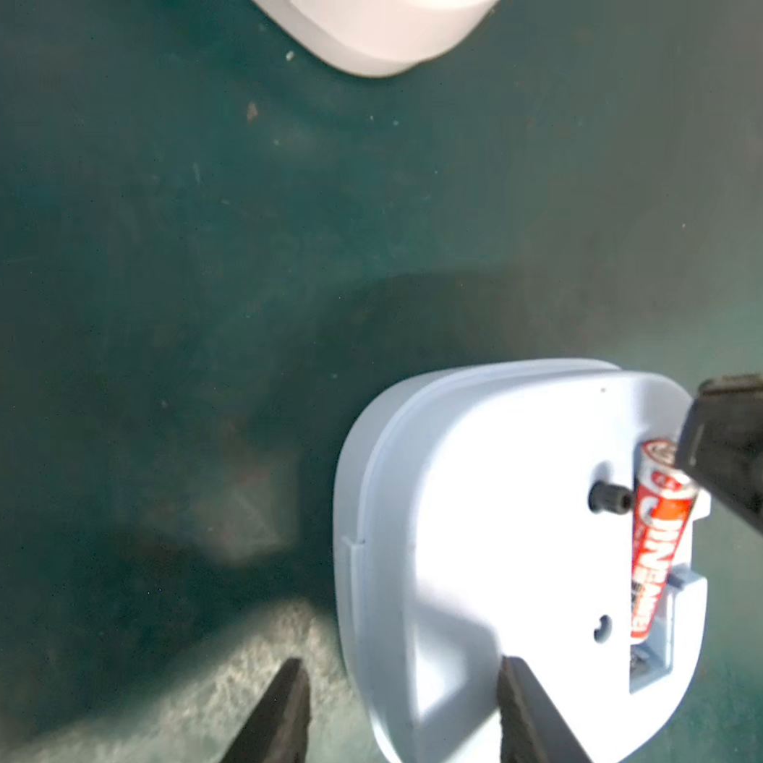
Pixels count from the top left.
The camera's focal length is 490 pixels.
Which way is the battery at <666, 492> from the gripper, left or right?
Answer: right
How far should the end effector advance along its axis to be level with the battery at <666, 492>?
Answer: I'd say 24 millimeters.
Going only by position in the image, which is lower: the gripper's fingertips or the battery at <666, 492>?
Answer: The gripper's fingertips are lower in the image.
